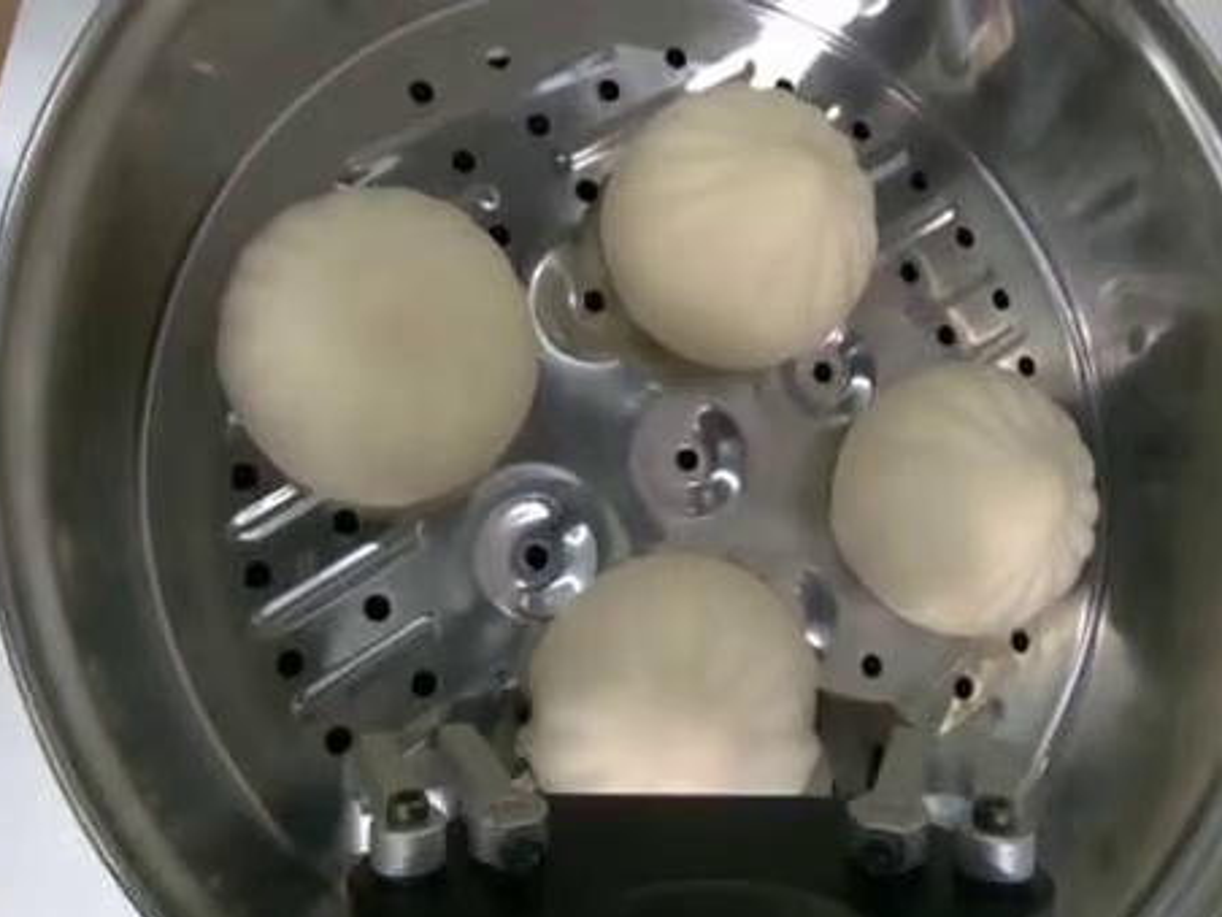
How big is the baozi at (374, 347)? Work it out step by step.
True span ≈ 7.1 cm
Edges: (329, 196), (421, 501)
Span in the image = sqrt((421 - 329)^2 + (501 - 196)^2) = 319 px
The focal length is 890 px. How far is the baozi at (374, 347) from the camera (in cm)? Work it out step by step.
Distance = focal length * true span / span in the image = 890 * 7.1 / 319 = 19.8 cm
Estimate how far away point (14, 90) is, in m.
0.358
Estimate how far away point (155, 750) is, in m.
0.187
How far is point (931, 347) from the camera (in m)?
0.266
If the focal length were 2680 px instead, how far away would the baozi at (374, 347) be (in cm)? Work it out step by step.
Distance = focal length * true span / span in the image = 2680 * 7.1 / 319 = 59.6 cm
